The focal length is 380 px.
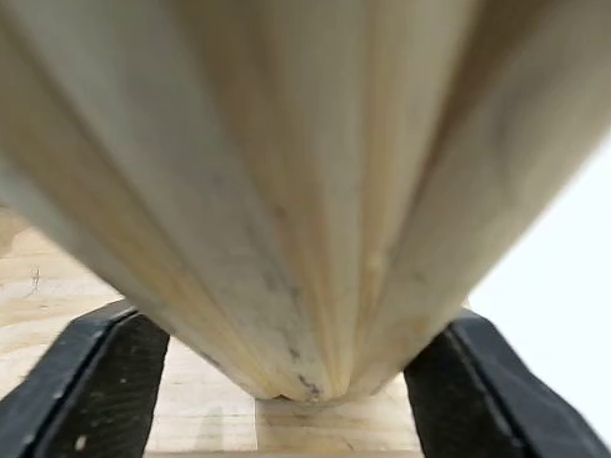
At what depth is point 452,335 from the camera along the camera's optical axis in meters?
0.066

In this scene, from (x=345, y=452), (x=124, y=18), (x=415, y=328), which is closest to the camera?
(x=124, y=18)

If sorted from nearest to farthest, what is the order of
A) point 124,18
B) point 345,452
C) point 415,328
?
1. point 124,18
2. point 415,328
3. point 345,452

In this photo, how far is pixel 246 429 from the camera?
0.096 meters

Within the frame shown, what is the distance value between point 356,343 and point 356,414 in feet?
0.146

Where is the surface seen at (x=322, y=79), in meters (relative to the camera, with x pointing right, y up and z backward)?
(0.002, 0.016, -0.045)

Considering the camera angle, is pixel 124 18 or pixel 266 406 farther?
pixel 266 406

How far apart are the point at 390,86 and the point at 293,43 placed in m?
0.012

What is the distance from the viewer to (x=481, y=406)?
0.057 m

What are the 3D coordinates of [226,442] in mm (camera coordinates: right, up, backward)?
(-21, -57, -94)

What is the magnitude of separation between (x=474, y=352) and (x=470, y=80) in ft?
0.135

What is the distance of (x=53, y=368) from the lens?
5.6 centimetres

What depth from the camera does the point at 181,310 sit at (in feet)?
0.191

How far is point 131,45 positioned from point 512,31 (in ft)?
0.136

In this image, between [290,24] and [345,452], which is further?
[345,452]

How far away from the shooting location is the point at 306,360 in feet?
0.219

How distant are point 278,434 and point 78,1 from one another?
9.5 cm

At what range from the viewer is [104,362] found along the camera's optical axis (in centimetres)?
5.9

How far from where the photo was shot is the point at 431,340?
7.0cm

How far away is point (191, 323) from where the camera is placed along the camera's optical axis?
0.061m

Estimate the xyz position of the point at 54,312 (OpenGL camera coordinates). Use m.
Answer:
(-0.088, -0.029, -0.126)
